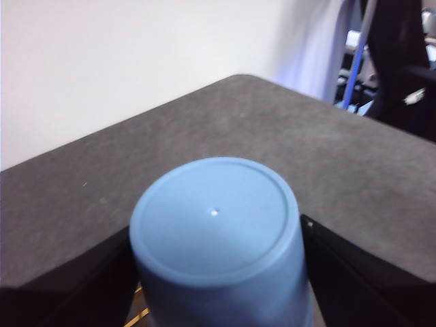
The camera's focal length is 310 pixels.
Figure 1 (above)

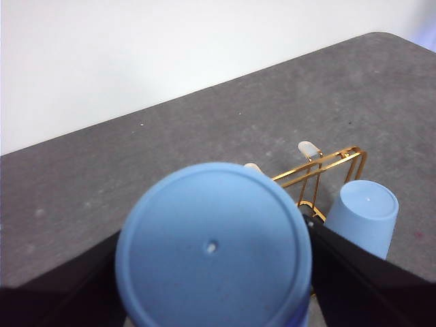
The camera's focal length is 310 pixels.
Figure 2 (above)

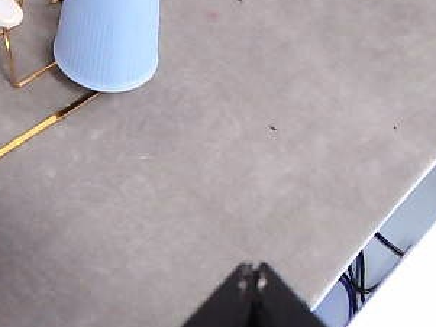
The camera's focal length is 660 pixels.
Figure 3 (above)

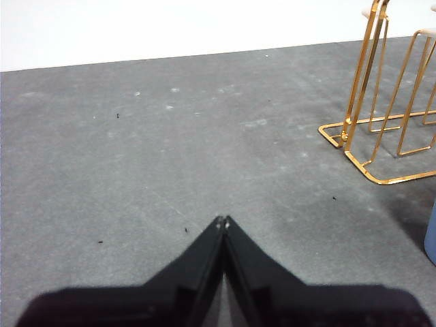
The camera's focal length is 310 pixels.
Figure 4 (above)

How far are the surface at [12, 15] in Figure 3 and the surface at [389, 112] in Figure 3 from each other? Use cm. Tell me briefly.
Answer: approx 36.9 cm
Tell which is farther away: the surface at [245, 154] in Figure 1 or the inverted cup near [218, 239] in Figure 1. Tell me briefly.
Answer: I'd go with the surface at [245, 154] in Figure 1.
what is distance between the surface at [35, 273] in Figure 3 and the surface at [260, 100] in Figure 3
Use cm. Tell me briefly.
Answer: Best guess: 25.0 cm.
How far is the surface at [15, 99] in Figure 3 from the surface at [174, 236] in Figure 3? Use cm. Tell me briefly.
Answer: Roughly 17.5 cm.
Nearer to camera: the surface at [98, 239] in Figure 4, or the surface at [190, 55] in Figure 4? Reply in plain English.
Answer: The surface at [98, 239] in Figure 4, by the look of it.
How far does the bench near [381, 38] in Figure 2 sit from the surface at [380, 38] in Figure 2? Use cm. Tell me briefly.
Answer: The distance is about 0.2 cm.
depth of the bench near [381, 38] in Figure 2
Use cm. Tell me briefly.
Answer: The bench near [381, 38] in Figure 2 sits about 87.6 cm away.
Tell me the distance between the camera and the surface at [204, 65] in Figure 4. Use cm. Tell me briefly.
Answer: Around 62.9 cm.
